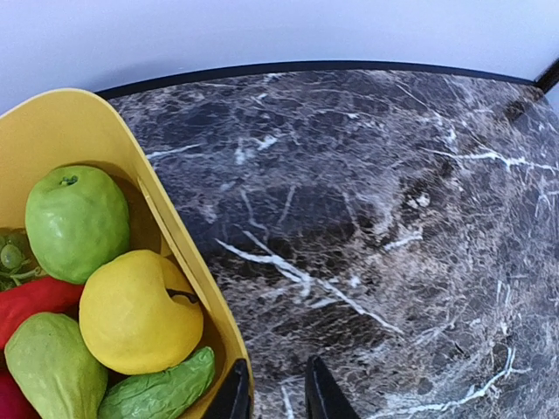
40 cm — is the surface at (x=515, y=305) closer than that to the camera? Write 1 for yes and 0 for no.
1
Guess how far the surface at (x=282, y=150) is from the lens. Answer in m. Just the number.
0.264
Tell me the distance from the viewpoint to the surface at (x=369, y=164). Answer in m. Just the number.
0.270
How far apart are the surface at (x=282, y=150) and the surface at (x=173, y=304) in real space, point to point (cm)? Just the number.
17.4
